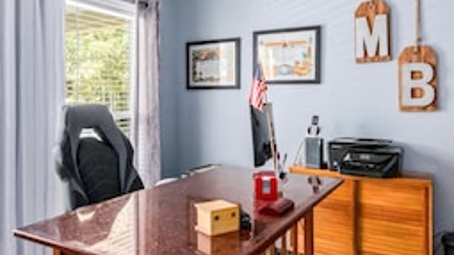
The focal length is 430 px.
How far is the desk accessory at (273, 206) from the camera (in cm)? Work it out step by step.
Endpoints: (259, 213), (293, 201)
Actual span ≈ 14.4 cm
Apparent span = √((293 - 259)² + (213 - 201)²) = 36 px
Depth = focal length × actual span / apparent span = 430 × 14.4 / 36 = 172.0 cm
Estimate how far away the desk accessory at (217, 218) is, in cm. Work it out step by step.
Endpoints: (195, 218), (240, 218)
Actual span ≈ 15.1 cm
Apparent span = 240 - 195 = 45 px
Depth = focal length × actual span / apparent span = 430 × 15.1 / 45 = 144.3 cm
